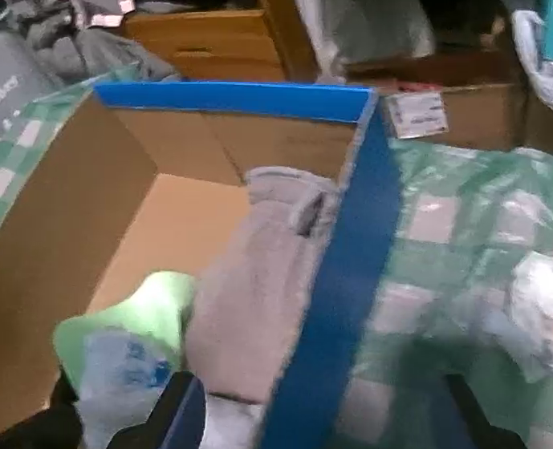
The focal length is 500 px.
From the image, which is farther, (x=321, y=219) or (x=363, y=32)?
(x=363, y=32)

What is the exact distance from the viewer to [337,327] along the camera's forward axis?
23.8 centimetres

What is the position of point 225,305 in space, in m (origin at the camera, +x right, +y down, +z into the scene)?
(-0.030, 0.047, 0.284)

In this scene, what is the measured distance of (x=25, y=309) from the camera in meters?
0.324

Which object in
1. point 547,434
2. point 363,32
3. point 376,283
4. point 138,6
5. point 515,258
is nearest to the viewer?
point 547,434

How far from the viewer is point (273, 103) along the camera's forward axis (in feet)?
0.933

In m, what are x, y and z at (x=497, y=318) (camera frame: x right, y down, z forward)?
(0.118, 0.049, 0.243)

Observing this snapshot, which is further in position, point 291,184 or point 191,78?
point 191,78

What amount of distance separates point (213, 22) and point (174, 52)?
5.66 inches

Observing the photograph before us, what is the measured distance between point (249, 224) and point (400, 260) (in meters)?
0.100

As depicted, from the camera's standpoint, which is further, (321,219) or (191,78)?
(191,78)

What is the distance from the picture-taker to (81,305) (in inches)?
14.66

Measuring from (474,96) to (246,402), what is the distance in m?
0.554

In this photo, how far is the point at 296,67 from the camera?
879mm

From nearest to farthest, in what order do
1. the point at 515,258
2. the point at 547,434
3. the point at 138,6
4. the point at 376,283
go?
1. the point at 547,434
2. the point at 515,258
3. the point at 376,283
4. the point at 138,6

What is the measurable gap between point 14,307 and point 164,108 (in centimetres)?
17.6

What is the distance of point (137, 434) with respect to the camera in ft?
0.299

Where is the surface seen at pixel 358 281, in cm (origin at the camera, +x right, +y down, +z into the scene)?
(4.3, 3.0, 25.9)

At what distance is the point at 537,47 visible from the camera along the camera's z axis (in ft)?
1.400

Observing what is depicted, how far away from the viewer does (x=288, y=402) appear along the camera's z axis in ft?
0.636

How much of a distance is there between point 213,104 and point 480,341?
216mm

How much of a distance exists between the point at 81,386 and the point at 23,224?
128 mm

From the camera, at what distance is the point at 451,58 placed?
27.51 inches
